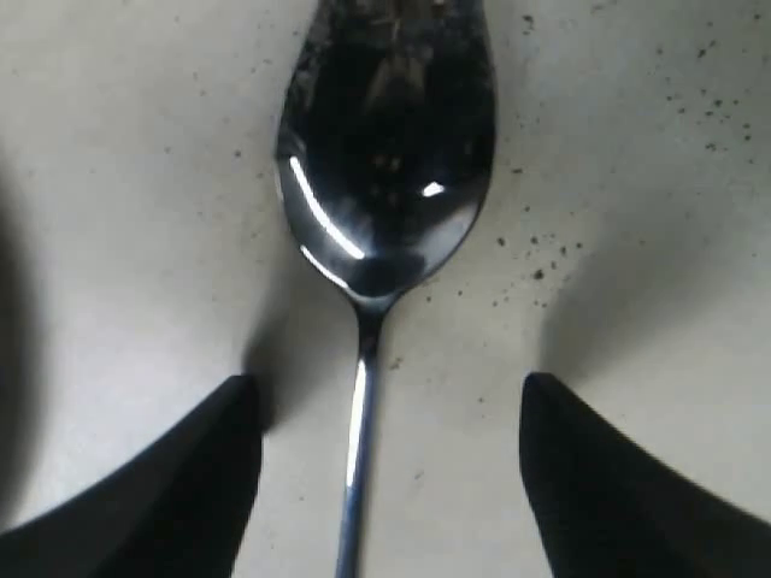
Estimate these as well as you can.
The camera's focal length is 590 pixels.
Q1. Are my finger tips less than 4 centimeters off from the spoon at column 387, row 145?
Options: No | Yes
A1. No

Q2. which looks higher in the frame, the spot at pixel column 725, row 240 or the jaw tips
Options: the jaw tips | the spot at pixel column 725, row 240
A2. the spot at pixel column 725, row 240

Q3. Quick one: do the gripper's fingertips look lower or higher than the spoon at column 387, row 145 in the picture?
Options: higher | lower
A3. lower

